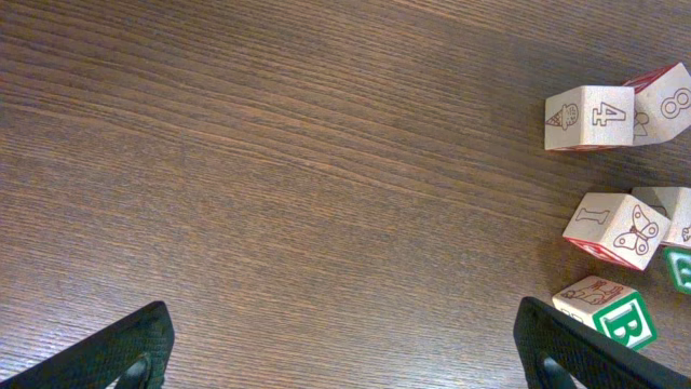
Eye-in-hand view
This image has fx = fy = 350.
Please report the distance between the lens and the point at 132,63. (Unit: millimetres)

Roughly 186 millimetres.

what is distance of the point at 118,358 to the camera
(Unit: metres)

Roughly 0.073 metres.

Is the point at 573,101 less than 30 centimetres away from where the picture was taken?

Yes.

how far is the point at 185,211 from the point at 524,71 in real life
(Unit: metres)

Roughly 0.210 metres.

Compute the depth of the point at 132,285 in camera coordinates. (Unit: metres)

Roughly 0.189 metres.

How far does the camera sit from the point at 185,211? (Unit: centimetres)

Roughly 19.0 centimetres.

